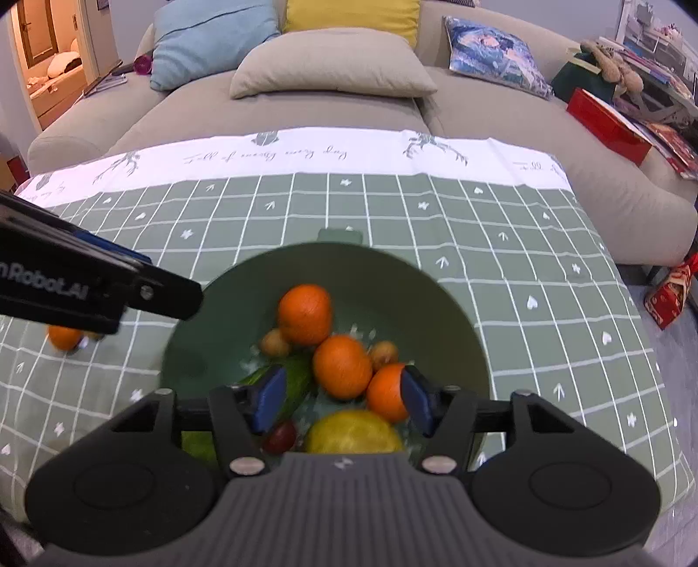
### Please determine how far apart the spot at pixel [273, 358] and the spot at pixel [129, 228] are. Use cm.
The estimated distance from the spot at pixel [129, 228] to the spot at pixel [273, 358] is 29.5 cm.

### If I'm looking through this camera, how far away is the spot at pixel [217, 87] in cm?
The distance from the camera to the spot at pixel [217, 87] is 67.2 cm.

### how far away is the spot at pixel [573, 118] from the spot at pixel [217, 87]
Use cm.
The straight-line distance between the spot at pixel [217, 87] and the spot at pixel [573, 118] is 99.2 cm.

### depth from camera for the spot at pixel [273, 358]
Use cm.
The spot at pixel [273, 358] sits 24.6 cm from the camera.

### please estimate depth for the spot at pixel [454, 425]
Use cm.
In this image, the depth of the spot at pixel [454, 425] is roughly 7.2 cm.

